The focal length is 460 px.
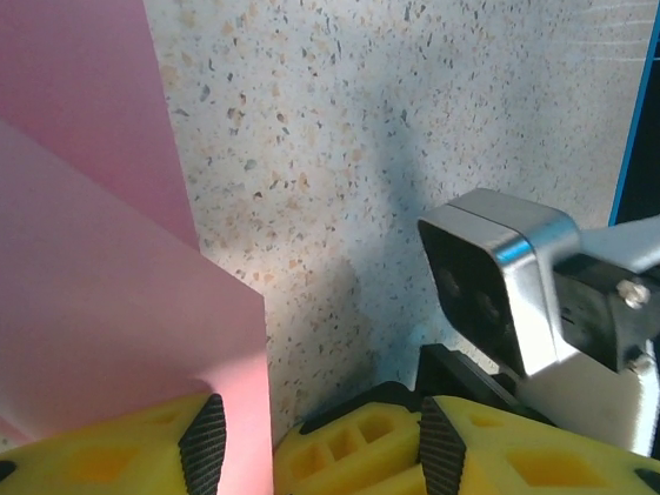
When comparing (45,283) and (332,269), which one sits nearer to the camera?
(45,283)

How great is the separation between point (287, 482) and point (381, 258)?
8.0 centimetres

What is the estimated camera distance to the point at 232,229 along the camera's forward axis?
0.372ft

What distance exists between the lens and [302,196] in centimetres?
13.0

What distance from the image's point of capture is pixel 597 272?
0.10 meters

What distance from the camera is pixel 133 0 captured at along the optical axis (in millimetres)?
83

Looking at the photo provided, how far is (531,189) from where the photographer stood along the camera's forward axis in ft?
0.89

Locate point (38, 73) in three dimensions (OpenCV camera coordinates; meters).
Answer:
(-0.045, -0.027, 0.069)

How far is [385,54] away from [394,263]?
0.243ft

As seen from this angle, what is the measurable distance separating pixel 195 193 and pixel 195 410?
0.158ft

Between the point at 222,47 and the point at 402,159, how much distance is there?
0.08 metres

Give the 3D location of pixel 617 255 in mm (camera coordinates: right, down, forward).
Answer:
(64, 2, 104)

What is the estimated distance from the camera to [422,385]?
17.2 centimetres

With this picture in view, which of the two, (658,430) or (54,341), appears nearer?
(54,341)

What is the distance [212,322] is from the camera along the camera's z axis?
89mm

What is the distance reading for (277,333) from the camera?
135 mm

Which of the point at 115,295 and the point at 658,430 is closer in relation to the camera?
the point at 115,295
